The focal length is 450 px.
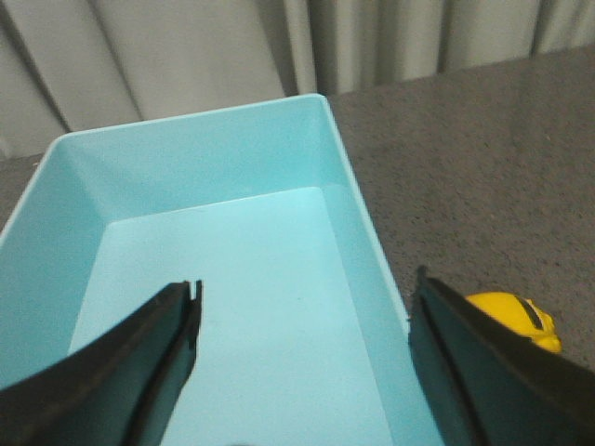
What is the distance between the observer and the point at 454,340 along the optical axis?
91 millimetres

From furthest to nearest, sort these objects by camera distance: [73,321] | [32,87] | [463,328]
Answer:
[32,87] → [73,321] → [463,328]

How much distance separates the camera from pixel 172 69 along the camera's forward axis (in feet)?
1.811

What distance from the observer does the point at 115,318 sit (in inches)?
14.23

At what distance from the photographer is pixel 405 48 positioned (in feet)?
2.000

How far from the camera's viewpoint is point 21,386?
67mm

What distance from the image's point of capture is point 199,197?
448mm

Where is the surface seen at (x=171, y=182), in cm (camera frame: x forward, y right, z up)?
(43.2, -12.0, 1.9)

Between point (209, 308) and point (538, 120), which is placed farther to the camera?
point (538, 120)

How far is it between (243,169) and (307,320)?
0.163m

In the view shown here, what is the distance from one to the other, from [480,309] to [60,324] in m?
0.328

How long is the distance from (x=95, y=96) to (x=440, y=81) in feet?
1.403

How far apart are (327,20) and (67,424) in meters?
0.581

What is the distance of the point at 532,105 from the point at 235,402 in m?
0.452

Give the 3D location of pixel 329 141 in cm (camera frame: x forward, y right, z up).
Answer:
(37.0, 2.5, 4.9)

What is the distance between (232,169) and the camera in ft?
1.416

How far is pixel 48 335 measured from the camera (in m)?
0.317

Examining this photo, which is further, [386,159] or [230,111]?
[386,159]

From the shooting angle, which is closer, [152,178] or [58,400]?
[58,400]

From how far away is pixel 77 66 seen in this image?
51.1 cm

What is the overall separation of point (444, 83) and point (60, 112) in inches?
18.67

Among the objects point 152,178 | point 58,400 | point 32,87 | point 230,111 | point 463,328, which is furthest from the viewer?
point 32,87

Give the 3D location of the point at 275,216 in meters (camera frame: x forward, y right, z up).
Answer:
(0.431, -0.021, -0.013)
